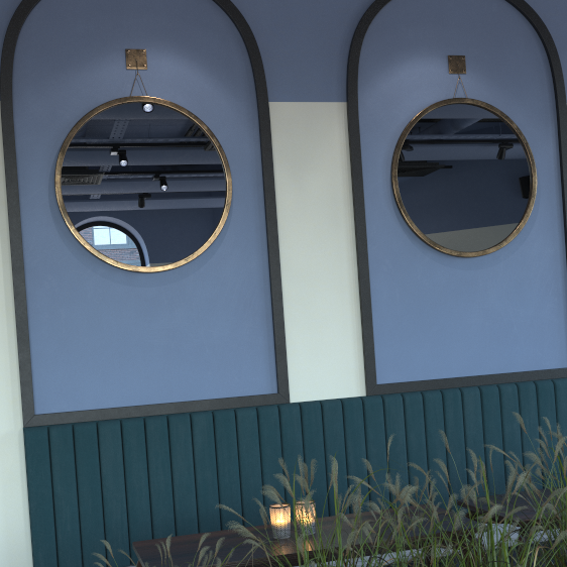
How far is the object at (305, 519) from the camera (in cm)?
333.4
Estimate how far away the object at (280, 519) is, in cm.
330.2
